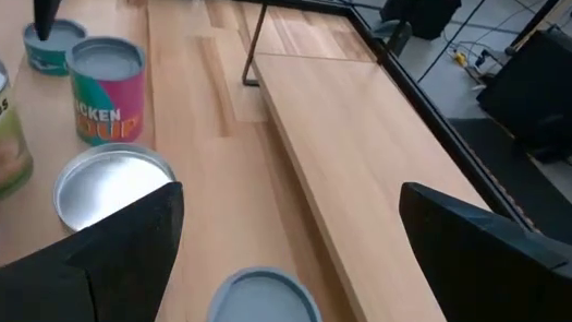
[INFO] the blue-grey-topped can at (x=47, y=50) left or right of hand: left
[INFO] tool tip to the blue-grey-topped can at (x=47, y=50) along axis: 0.28 m
